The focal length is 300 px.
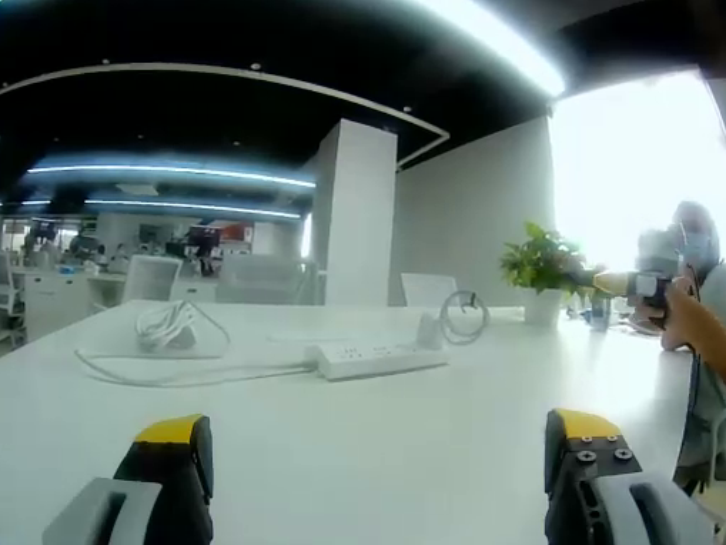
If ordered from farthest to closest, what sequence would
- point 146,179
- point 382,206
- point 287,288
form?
point 146,179 > point 382,206 > point 287,288

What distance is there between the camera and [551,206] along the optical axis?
6.701ft

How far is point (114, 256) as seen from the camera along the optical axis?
3.502 meters

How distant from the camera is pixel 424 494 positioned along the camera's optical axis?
0.479 feet

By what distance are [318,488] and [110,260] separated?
5108 millimetres

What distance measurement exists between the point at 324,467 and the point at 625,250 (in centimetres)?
238.9

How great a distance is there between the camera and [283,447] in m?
0.192

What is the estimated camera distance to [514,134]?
2329mm

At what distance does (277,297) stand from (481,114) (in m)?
2.521

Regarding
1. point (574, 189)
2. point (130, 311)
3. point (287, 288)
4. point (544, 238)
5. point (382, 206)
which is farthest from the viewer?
point (382, 206)

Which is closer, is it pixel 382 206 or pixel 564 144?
pixel 564 144

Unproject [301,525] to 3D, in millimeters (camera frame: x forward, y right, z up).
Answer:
(114, -33, -131)

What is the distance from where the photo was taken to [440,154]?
3.222 metres

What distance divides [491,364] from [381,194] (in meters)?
2.793

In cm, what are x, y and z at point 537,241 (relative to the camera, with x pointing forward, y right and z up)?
(89.8, 58.8, 10.6)

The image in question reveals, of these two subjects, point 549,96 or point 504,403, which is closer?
point 504,403

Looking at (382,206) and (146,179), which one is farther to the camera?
(146,179)

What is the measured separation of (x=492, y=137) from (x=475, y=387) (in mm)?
2885

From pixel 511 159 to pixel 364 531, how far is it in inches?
113.37

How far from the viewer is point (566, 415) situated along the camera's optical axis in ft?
0.265

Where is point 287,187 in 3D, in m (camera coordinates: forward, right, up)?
(4.427, -1.166, 1.307)

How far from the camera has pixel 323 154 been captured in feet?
10.328

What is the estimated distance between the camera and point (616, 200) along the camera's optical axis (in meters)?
1.600
